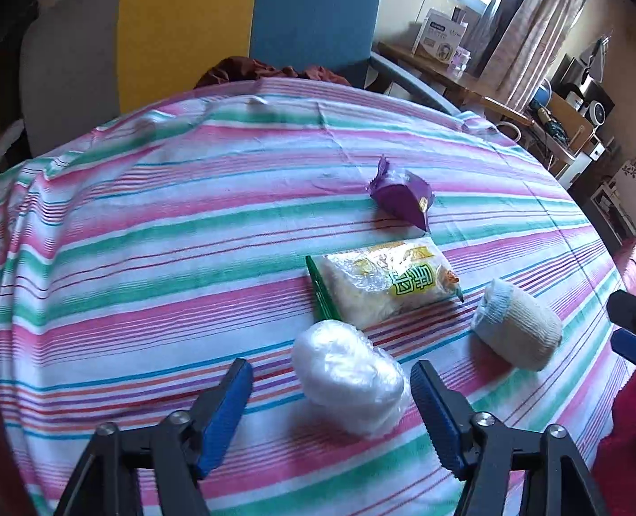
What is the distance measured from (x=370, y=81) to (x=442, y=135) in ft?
2.984

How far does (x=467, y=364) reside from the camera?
15.4 centimetres

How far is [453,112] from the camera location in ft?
1.650

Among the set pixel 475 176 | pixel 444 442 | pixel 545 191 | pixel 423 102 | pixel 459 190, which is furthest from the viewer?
pixel 423 102

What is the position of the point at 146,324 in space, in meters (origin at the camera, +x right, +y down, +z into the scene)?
(-0.100, 0.035, 0.133)

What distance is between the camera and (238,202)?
20.0 cm

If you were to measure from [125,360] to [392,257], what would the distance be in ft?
0.558

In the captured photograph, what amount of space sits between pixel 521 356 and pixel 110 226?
311mm

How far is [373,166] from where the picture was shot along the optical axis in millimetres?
263

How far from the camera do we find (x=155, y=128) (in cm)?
22.2

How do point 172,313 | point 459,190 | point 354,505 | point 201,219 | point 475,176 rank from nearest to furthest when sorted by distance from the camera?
point 354,505 < point 172,313 < point 201,219 < point 459,190 < point 475,176

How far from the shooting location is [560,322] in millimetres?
138

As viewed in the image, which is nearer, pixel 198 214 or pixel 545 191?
pixel 198 214

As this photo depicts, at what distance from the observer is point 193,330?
0.138m

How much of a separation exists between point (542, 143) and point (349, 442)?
5.718 feet

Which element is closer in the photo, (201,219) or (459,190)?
(201,219)

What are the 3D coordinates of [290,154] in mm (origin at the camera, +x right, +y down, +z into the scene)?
(-26, -99, 248)

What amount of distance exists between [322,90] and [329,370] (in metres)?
0.340

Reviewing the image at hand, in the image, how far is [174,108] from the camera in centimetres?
25.5

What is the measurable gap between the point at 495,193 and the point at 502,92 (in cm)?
126.5

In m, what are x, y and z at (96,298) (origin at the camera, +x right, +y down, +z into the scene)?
(-0.143, 0.021, 0.133)

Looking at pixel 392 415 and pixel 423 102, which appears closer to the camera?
pixel 392 415

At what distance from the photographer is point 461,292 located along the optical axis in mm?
173
